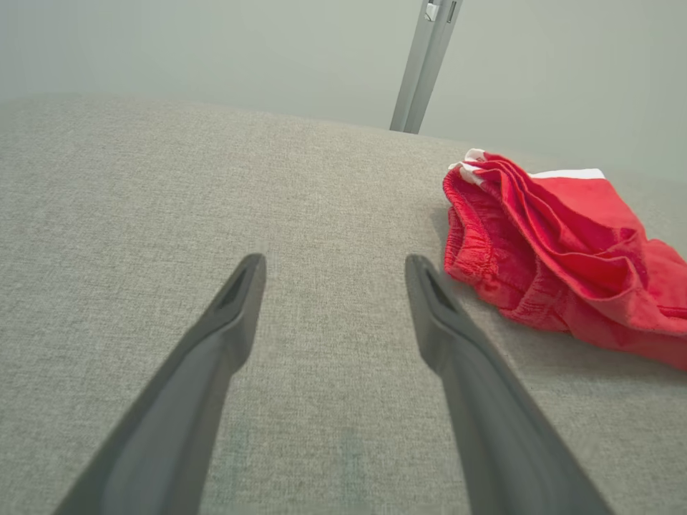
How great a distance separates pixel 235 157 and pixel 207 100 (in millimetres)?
433

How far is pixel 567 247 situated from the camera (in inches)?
7.09

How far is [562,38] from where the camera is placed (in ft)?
2.024

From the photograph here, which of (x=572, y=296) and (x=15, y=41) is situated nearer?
(x=572, y=296)

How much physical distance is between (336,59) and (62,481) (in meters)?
0.656

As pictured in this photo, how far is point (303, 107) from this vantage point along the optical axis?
65.3 centimetres

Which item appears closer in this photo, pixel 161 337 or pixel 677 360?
pixel 161 337

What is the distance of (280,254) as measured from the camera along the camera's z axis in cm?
21.1

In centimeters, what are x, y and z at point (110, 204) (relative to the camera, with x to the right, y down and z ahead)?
(-14.9, -3.4, 21.3)

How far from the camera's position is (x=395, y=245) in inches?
9.33

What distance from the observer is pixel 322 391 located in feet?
0.523

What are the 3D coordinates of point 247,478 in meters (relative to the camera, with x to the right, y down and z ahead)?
(-0.037, 0.084, 0.132)

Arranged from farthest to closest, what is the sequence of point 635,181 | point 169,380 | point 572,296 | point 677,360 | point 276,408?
point 635,181, point 677,360, point 572,296, point 276,408, point 169,380

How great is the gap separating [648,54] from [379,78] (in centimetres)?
50.5

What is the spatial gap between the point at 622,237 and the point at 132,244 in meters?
0.259

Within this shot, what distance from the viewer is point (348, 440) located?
0.148 meters

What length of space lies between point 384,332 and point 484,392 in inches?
4.62

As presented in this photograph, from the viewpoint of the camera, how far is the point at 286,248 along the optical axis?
215mm

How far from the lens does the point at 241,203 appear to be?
238 mm

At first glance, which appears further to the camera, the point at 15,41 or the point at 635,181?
the point at 15,41

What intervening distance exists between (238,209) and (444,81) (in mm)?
581

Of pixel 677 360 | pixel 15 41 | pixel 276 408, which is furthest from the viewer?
pixel 15 41

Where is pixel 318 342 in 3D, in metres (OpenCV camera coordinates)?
(-0.012, 0.043, 0.175)
